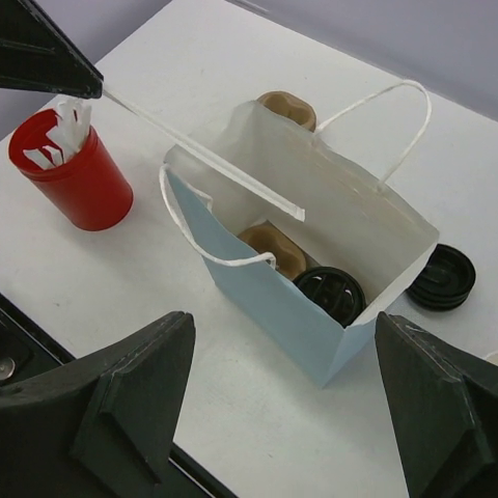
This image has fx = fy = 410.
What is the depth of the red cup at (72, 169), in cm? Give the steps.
True span ≈ 10.5 cm
Endpoints: (46, 196), (102, 142)
Span in pixels = √((102 − 46)² + (196 − 142)²) = 78 px
Depth = focal length × true span ÷ span in pixels = 410 × 10.5 ÷ 78 = 55.2 cm
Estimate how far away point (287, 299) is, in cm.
32.4
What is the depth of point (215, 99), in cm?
74.0
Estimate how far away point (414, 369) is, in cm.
10.6
